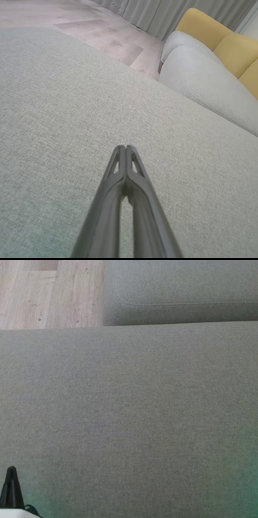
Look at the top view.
Q1. How much more distant than the spot at pixel (x=233, y=114) is the spot at pixel (x=76, y=32)? (in inches) Leave out the unit.
A1. 36.0

Q2. Estimate the distance between the camera and the spot at pixel (x=42, y=9). (in inches) Leave out the unit.
A2. 63.4

Q3. How far apart are the spot at pixel (x=231, y=247) and the spot at pixel (x=233, y=114) in real space, point to point? (in inches) Leave out the unit.
A3. 22.0

Q4. Tell me the distance between the spot at pixel (x=76, y=32) and the spot at pixel (x=108, y=87). (in inches) Leave out the unit.
A4. 60.8

Q5. Who is nearer to the camera, the spot at pixel (x=231, y=247) or the spot at pixel (x=34, y=172)?
A5. spot at pixel (x=34, y=172)

Q6. Order the spot at pixel (x=69, y=106) and the spot at pixel (x=108, y=87) by distance to the camera: which is closest?
A6. spot at pixel (x=69, y=106)

Q7. distance from the spot at pixel (x=69, y=106) to the spot at pixel (x=42, y=9)? (in inches) Leave out the unit.
A7. 75.4

